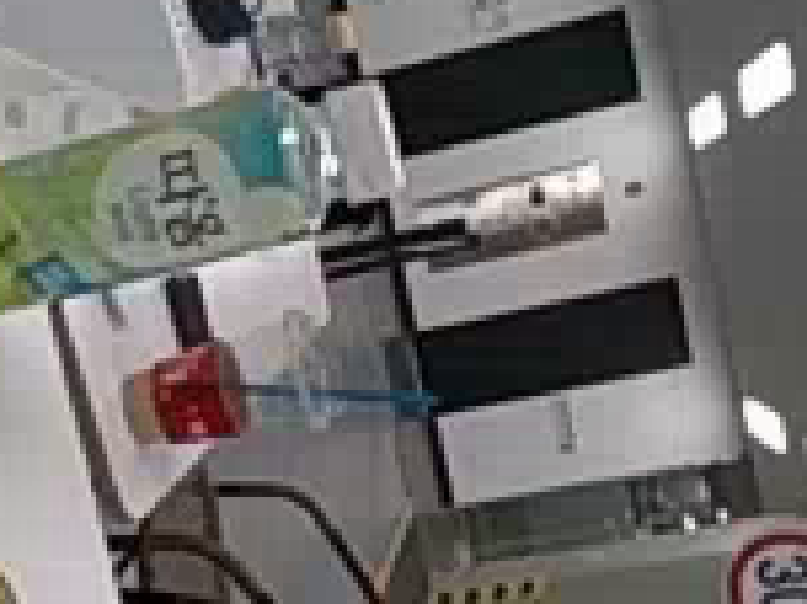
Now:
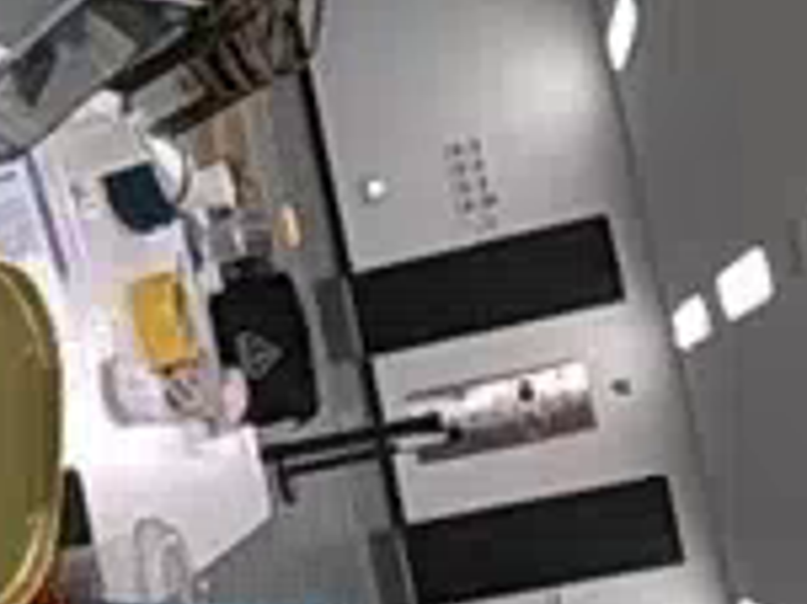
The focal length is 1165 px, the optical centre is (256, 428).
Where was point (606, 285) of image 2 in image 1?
[621, 84]
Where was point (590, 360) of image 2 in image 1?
[603, 162]
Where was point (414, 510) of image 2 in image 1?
[424, 318]
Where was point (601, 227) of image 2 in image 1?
[617, 22]
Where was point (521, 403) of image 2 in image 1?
[531, 207]
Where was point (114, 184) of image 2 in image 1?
[197, 2]
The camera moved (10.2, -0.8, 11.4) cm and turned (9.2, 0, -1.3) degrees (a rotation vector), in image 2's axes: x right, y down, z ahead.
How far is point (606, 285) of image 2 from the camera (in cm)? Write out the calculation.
In image 1: (621, 84)
Lens distortion: small
With the camera's turn undone = (621, 84) rotated by (-9.2, 0, 1.3) degrees = (614, 288)
Shift in x = 614 - 606 = 8 px, too small to triangulate
Estimated depth ≈ 846.0 cm
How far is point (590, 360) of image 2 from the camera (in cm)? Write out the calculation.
In image 1: (603, 162)
Lens distortion: small
With the camera's turn undone = (603, 162) rotated by (-9.2, 0, 1.3) degrees = (599, 361)
Shift in x = 599 - 590 = 9 px, too small to triangulate
Estimated depth ≈ 848.4 cm
